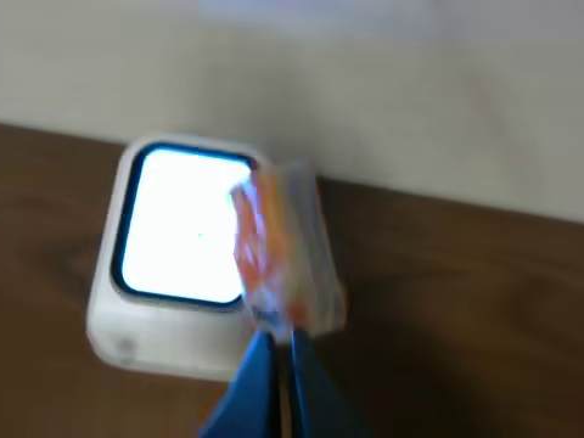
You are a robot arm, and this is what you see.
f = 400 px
[request] Straight-line distance, the surface at (73,326) to the spot at pixel (180,245)? No need to be exact. Write numbers in words.
[reply] eleven centimetres
[request] What's the camera's distance to the surface at (514,387)? No need to be exact. Write numbers in words.
[reply] twenty-eight centimetres
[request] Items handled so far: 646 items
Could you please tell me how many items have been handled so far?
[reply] So far, 646 items have been handled.
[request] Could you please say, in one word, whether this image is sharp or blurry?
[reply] Blurry
[request] Estimate the camera's range to the surface at (583,65). No need to be exact. Write numbers in words.
[reply] twenty-two centimetres
[request] Tell which is farther away: the surface at (562,123) or the surface at (398,24).
[reply] the surface at (562,123)
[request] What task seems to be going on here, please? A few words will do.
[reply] Moving a small packet over a device
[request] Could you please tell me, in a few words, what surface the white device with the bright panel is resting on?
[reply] On a dark brown surface
